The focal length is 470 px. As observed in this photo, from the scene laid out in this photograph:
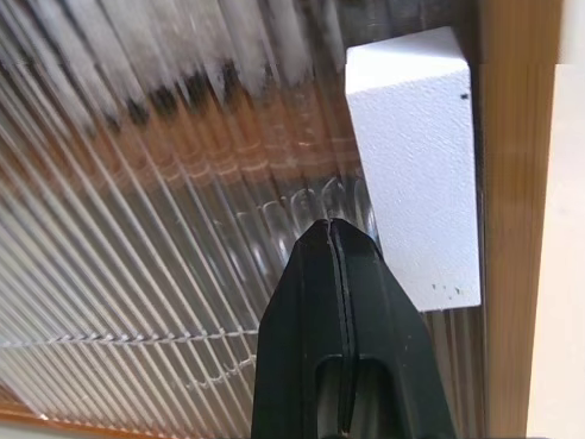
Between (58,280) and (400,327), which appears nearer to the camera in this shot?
(400,327)

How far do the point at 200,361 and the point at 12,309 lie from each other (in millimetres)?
72

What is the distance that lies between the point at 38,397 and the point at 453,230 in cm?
20.8

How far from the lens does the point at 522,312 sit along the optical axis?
0.107 metres

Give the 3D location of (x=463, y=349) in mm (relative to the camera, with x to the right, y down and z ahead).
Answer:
(47, 35, 128)

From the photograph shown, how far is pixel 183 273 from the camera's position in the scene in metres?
0.136

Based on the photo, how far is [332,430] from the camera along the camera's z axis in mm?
73

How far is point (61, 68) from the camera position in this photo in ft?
0.326

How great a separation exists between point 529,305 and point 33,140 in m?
0.125

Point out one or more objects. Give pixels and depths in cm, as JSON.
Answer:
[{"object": "white block handle", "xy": [417, 162], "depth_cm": 8.0}]

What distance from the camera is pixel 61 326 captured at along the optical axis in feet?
0.561

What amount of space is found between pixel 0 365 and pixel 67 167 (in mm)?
132

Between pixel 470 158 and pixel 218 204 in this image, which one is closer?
pixel 470 158

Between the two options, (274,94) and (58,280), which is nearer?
(274,94)

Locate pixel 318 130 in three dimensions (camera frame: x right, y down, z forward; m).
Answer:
(0.005, -0.019, 0.098)

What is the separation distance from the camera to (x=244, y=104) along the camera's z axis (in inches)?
3.83

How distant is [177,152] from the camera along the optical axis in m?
0.109

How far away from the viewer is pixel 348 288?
0.078m
